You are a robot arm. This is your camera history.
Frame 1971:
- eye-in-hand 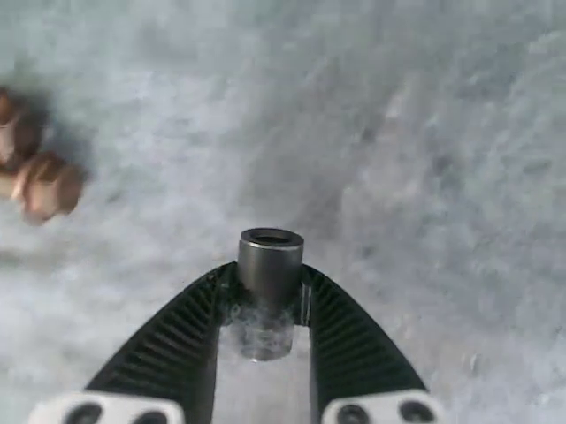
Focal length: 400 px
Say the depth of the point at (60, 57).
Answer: approx. 0.110 m
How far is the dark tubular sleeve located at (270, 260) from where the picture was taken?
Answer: approx. 0.110 m
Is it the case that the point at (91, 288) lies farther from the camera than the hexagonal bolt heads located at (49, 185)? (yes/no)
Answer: yes
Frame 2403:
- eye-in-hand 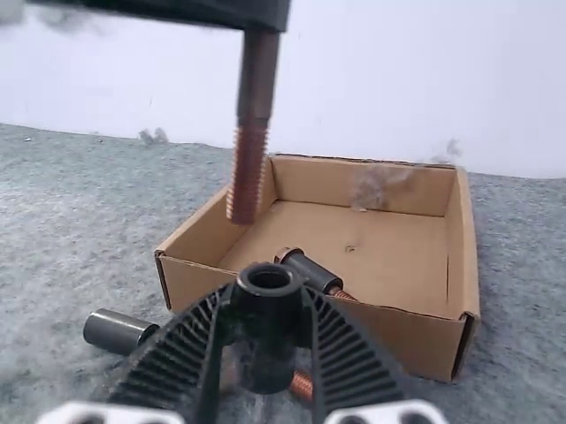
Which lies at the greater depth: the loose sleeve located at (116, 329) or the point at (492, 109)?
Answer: the point at (492, 109)
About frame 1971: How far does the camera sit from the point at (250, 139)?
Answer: approx. 0.119 m
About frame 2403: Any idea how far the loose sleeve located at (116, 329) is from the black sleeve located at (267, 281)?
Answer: approx. 0.119 m
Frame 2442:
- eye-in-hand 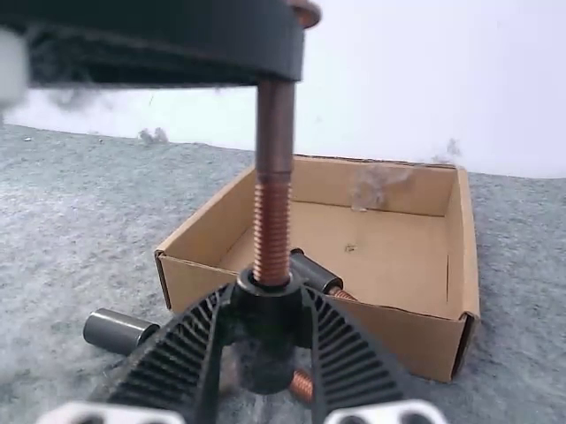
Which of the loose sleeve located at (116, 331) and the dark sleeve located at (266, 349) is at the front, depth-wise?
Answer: the dark sleeve
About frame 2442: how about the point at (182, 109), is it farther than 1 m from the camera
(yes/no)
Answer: no
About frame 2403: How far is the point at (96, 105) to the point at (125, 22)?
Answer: approx. 0.143 m
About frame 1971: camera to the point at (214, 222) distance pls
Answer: approx. 0.135 m
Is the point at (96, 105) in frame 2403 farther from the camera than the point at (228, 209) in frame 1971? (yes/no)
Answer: yes
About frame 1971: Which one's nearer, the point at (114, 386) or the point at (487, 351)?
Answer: the point at (114, 386)
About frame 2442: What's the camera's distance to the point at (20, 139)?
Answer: approx. 0.588 m
